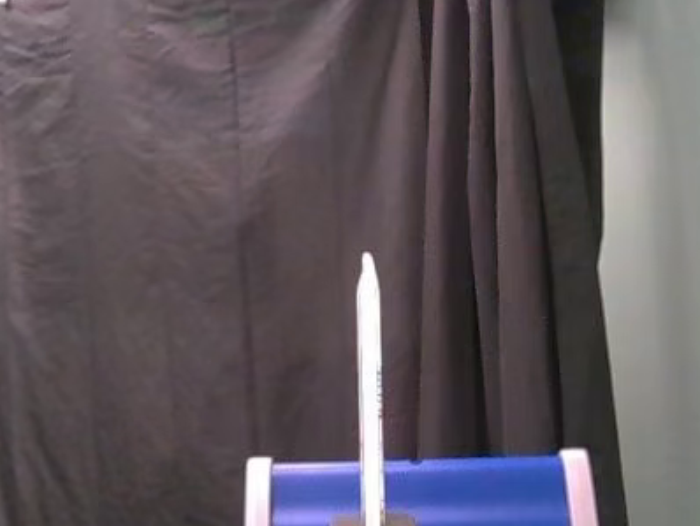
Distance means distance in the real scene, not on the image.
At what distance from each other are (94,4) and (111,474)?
1.001 m

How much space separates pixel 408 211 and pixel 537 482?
704 millimetres

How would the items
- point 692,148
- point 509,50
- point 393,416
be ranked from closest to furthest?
point 509,50 → point 692,148 → point 393,416

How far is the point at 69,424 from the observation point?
1.425m

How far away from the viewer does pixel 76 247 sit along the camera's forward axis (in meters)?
1.462

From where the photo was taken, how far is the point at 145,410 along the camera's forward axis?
54.56 inches

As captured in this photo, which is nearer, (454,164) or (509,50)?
(509,50)

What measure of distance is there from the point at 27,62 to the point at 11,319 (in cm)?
57.7

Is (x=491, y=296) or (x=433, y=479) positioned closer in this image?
(x=433, y=479)

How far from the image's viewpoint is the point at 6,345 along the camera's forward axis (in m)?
1.474

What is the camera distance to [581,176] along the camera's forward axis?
38.42 inches

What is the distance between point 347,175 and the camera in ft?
4.322

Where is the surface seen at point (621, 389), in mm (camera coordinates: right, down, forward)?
(535, 251, 1370)

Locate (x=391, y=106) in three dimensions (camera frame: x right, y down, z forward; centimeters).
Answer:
(7.5, -28.8, 129.0)

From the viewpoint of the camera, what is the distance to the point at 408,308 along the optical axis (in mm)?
1227

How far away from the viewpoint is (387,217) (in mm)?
1266

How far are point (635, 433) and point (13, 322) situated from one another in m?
1.307

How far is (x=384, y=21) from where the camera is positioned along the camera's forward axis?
4.339 ft

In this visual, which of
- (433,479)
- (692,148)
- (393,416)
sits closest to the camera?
(433,479)

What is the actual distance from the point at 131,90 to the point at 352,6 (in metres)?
0.497

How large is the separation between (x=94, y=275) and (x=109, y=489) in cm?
44.6

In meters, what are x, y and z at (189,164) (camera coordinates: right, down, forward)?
(-0.324, -0.198, 1.392)

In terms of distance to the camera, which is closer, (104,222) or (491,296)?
(491,296)
